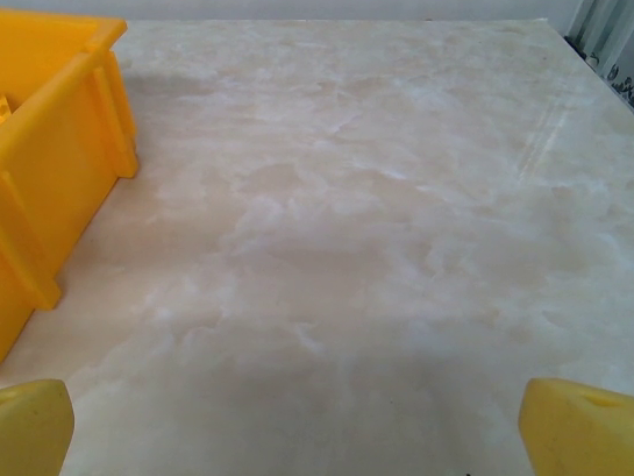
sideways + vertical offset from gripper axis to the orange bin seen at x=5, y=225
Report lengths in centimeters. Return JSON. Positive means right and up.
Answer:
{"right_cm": -10.3, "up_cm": 0.4}
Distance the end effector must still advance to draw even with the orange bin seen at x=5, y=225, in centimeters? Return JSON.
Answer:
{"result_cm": 7.7}
